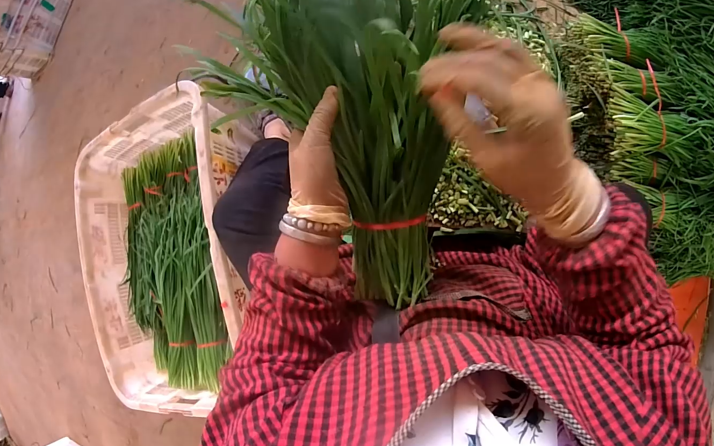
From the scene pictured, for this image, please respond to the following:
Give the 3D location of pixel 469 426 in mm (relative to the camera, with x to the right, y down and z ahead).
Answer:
(75, 132, 178)

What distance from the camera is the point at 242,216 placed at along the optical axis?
484 millimetres

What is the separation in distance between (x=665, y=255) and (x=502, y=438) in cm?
82.5

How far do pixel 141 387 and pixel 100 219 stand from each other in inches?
18.60

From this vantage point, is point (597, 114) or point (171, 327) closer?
point (597, 114)

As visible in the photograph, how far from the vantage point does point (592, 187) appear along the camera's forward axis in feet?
0.657

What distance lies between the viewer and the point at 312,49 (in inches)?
10.89

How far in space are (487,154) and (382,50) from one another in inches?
6.01

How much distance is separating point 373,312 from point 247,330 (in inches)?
5.82

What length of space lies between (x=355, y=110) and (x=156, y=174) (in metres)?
0.724

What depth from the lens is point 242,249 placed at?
0.485 meters

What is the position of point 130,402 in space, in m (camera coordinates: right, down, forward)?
(-0.567, 0.421, 0.580)

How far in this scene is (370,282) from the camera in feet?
1.266

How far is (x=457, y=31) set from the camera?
0.198 metres

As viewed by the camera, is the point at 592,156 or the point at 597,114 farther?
the point at 592,156

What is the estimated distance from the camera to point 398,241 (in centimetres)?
35.3

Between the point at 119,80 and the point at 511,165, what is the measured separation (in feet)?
5.319

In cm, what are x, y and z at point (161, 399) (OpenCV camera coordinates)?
(-47.3, 40.5, 60.1)

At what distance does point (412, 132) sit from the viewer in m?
0.294

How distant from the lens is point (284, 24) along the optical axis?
0.855ft
